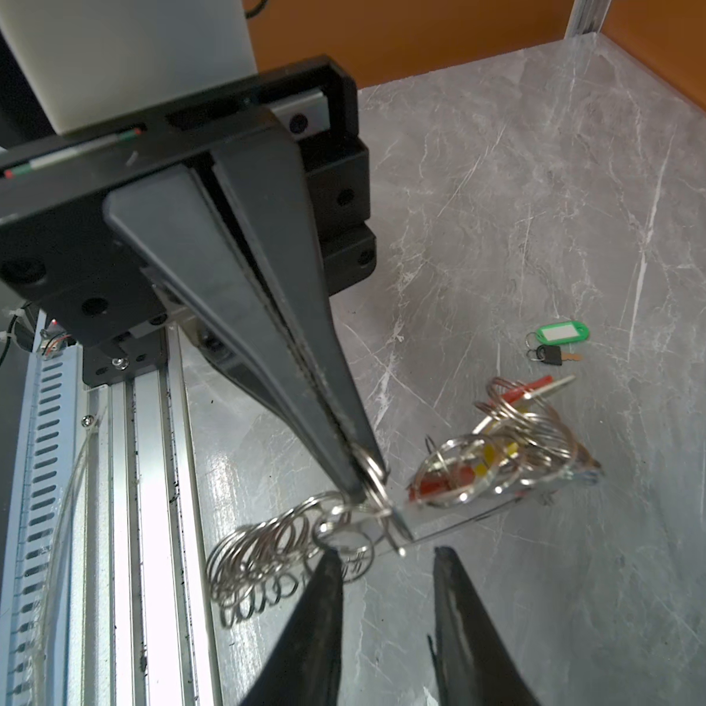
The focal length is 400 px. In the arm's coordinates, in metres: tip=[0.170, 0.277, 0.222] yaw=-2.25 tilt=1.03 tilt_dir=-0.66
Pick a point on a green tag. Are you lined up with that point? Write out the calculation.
Green tag: pixel (568, 332)
Spot straight below the gripper: (391, 593)
Gap right in the image ~ 0.167 m
Gap up in the image ~ 0.195 m
Image right, in the arm's axes = (cos(yaw), sin(yaw)) = (cos(-2.25), sin(-2.25)) = (-0.628, -0.778)
Image up, in the arm's axes = (-sin(yaw), cos(yaw)) = (0.778, -0.628)
Move = gap right * image right + gap up * image up = 0.167 * (-0.628, -0.778) + 0.195 * (0.778, -0.628) = (0.047, -0.252) m
New position = tip + move = (0.170, 0.277) + (0.047, -0.252) = (0.217, 0.025) m
Distance to move = sqrt(0.047**2 + (-0.252)**2) = 0.256 m
Lined up (within 0.02 m)? 0.256 >= 0.02, so no
